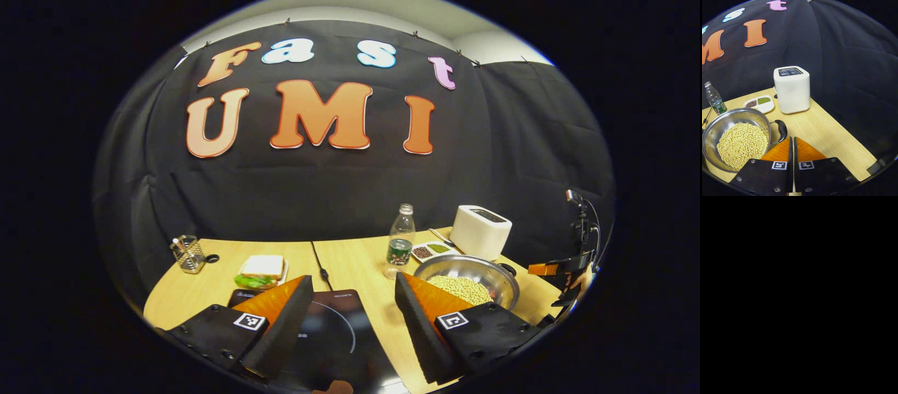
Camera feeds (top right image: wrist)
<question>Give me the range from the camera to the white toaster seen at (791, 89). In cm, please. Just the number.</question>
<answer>27.7</answer>
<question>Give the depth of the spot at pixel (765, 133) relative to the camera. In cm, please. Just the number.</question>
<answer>21.9</answer>
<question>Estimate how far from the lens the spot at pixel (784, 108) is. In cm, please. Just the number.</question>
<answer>31.2</answer>
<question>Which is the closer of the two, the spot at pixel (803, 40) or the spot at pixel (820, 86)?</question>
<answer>spot at pixel (803, 40)</answer>
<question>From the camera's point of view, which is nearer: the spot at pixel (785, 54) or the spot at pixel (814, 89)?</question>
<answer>spot at pixel (785, 54)</answer>
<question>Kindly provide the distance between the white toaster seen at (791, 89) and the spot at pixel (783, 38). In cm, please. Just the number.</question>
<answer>54.7</answer>
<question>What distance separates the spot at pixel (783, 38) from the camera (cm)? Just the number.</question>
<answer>51.1</answer>
